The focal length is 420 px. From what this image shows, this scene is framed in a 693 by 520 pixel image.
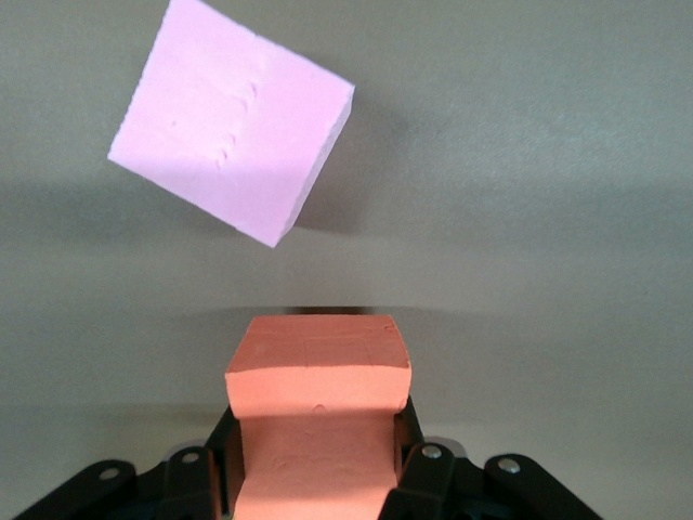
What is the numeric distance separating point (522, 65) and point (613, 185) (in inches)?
2.87

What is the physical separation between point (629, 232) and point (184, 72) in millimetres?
210

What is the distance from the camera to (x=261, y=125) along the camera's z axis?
0.135m

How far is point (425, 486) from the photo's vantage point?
9.7 cm

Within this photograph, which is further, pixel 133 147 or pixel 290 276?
pixel 290 276

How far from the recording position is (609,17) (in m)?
0.188

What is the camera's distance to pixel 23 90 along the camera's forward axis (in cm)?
19.0

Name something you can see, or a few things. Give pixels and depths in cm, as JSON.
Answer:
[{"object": "orange block", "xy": [321, 417], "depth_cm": 14.1}]

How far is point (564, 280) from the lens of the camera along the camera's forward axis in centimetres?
21.0

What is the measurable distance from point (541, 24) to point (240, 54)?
140 mm

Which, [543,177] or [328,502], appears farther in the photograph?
[543,177]

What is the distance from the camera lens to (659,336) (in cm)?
21.7

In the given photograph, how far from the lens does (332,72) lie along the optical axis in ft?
0.624

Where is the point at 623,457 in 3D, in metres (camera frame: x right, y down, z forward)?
(0.152, 0.109, 0.230)

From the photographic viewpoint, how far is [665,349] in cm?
21.8

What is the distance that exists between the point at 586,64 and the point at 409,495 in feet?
0.651

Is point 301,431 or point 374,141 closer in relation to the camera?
point 301,431

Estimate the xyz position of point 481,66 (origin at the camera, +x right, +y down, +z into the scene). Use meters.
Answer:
(0.060, -0.089, 0.190)
